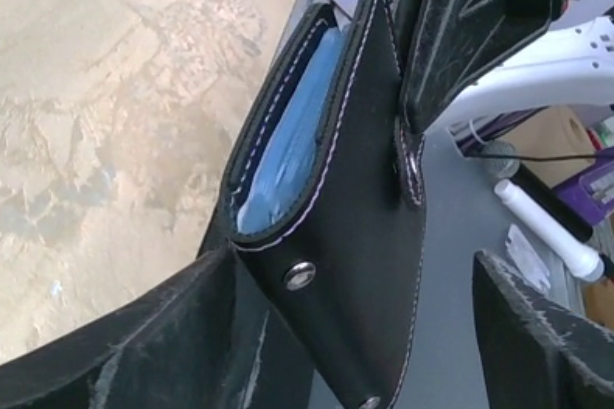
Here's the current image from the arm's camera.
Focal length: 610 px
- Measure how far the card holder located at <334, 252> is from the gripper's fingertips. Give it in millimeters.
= 26
